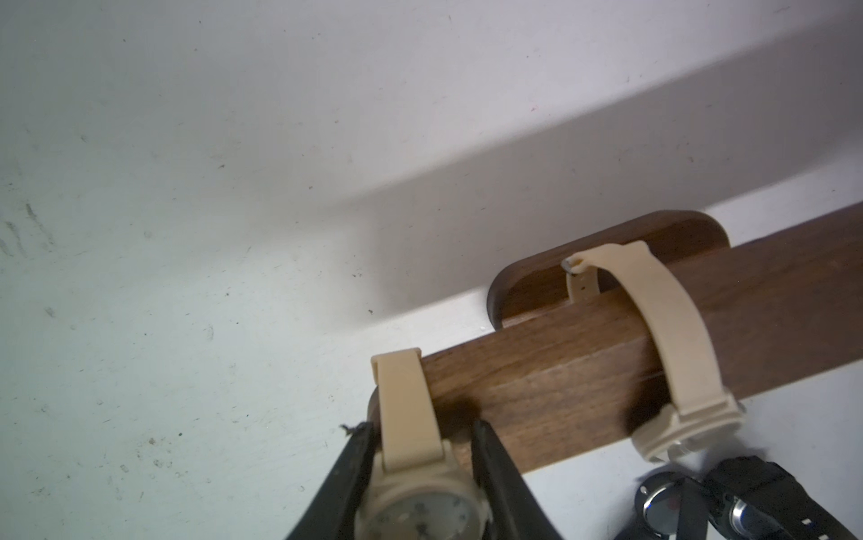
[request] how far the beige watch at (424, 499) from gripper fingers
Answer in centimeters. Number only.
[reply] 2.8
